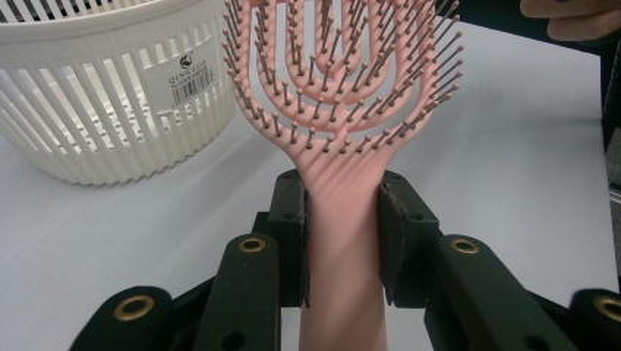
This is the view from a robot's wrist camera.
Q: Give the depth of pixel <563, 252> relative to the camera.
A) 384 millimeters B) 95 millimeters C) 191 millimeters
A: C)
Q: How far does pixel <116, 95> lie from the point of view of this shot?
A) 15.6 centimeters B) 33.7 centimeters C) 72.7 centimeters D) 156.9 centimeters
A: A)
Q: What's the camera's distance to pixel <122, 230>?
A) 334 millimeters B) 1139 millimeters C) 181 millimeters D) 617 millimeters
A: C)
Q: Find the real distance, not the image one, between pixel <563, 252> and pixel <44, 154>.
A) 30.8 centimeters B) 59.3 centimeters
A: A)
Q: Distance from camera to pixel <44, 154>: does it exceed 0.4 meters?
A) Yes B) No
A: B)
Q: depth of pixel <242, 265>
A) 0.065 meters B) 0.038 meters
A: A)
